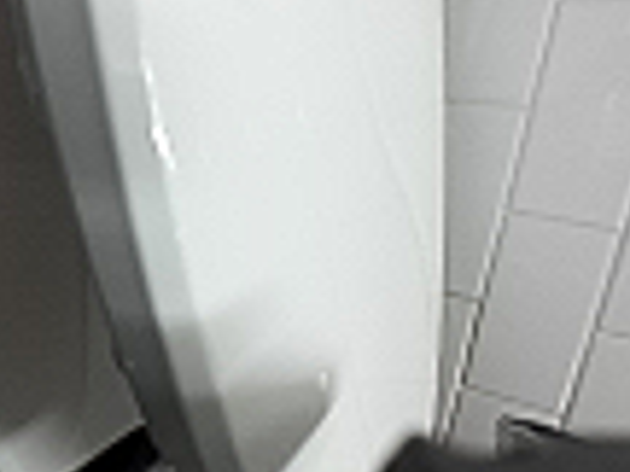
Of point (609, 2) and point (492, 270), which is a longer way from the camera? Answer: Point (492, 270).
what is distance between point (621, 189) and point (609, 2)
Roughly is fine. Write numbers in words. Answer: Thirteen centimetres.
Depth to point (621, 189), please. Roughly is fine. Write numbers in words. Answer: Forty-two centimetres.
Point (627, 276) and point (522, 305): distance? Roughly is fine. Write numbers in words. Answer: Seven centimetres.
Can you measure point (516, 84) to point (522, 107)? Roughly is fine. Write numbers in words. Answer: Two centimetres.
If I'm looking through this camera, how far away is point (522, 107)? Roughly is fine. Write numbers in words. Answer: Forty-three centimetres.
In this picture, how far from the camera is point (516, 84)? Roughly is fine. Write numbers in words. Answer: Forty-three centimetres.
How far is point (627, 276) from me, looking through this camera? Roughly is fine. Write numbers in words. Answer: Forty-three centimetres.
